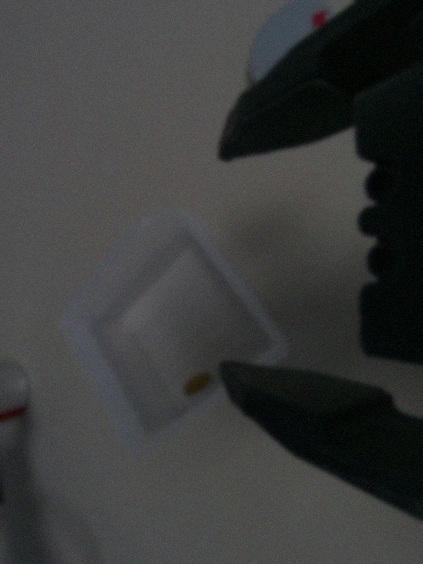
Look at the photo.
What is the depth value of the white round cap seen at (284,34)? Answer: 7.7 inches
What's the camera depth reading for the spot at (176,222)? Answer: 9.2 inches
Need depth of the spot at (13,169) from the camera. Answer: 13.6 inches
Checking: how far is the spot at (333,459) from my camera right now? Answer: 2.9 inches
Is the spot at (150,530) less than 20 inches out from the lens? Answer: yep
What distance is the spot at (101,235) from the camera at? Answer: 11.1 inches
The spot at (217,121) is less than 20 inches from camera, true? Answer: yep
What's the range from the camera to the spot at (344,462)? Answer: 2.8 inches
